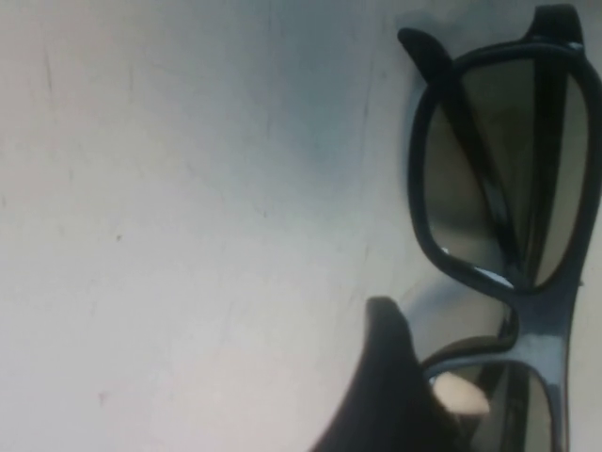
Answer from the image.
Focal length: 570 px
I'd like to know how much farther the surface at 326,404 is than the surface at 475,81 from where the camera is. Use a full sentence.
From the camera, the surface at 326,404 is more distant than the surface at 475,81 by 27 millimeters.

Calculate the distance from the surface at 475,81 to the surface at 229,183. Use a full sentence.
The direct distance between the surface at 475,81 and the surface at 229,183 works out to 75 millimeters.

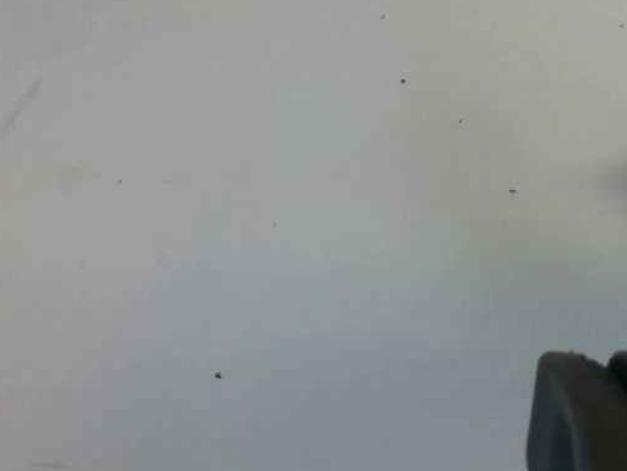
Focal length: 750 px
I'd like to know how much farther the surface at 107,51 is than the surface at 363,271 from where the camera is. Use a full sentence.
From the camera, the surface at 107,51 is more distant than the surface at 363,271 by 149 millimeters.

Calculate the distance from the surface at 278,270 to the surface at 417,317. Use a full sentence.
The direct distance between the surface at 278,270 and the surface at 417,317 works out to 63 millimeters.

